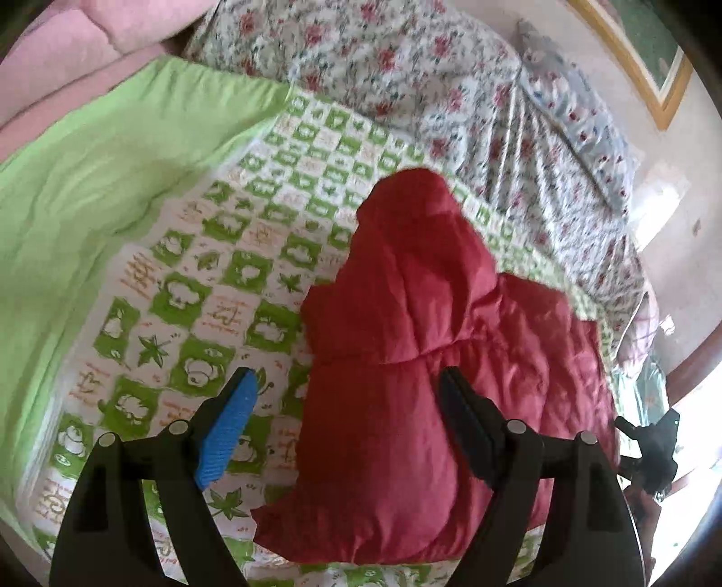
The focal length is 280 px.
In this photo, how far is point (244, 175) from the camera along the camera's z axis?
31.6 cm

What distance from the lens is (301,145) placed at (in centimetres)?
41.7

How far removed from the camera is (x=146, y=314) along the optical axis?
167 mm

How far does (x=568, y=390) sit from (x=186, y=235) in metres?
0.397

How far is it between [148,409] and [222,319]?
0.091 metres

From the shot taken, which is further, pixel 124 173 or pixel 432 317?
pixel 124 173

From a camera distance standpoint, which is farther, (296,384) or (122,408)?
(296,384)

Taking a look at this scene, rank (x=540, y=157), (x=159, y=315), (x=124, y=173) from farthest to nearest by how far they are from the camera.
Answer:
(x=540, y=157) > (x=124, y=173) > (x=159, y=315)

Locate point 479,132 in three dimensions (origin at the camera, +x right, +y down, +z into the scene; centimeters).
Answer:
(25.8, -31.9, 43.3)

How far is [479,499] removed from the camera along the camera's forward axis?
0.118m

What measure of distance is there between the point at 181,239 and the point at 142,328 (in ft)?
0.307

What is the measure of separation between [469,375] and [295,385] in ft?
0.408

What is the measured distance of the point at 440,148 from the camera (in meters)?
0.473

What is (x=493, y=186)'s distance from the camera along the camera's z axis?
20.39 inches

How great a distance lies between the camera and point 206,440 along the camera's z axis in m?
0.063

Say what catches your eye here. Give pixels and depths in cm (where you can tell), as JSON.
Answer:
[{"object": "floral-print white bedcover", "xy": [406, 59], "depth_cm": 35.4}, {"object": "plain lime-green sheet", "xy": [99, 172]}, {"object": "red quilted padded jacket", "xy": [433, 343], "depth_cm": 15.8}]

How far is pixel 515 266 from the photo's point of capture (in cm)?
52.8

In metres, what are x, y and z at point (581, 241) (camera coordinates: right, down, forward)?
(0.687, -0.156, 0.591)
